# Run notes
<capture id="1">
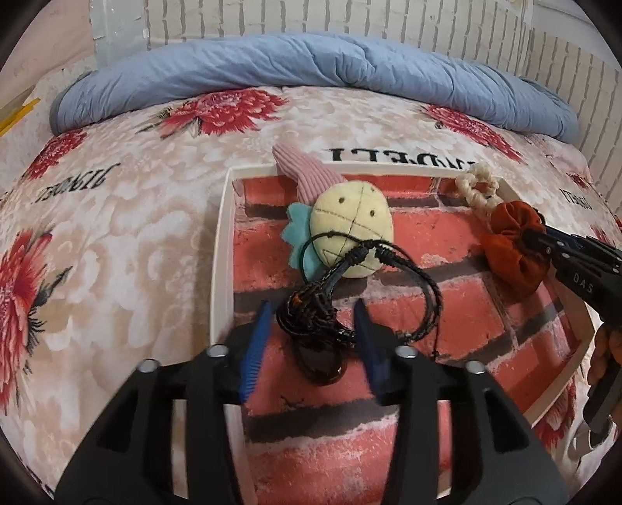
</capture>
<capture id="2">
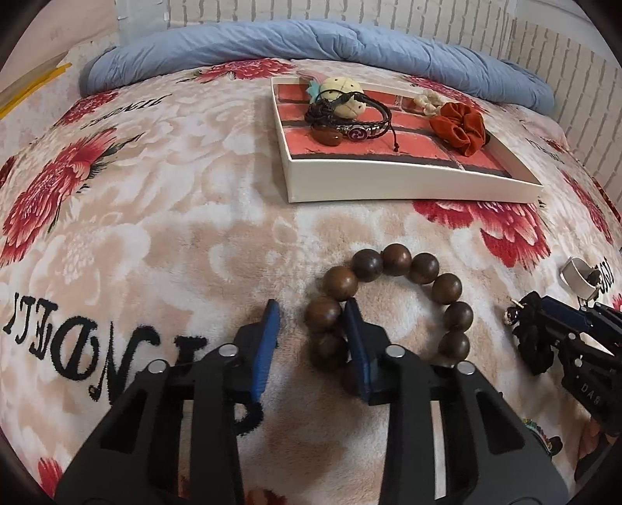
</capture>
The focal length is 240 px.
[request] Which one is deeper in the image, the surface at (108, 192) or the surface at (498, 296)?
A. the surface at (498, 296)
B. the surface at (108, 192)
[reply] B.
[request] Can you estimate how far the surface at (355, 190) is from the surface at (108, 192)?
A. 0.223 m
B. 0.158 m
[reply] A.
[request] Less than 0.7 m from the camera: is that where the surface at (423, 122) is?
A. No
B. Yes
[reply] B.
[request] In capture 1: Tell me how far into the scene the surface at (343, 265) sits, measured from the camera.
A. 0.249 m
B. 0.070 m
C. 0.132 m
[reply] C.
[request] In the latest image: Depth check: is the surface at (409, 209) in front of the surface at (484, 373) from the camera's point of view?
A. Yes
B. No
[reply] B.
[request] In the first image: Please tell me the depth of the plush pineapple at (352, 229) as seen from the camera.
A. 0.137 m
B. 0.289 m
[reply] A.
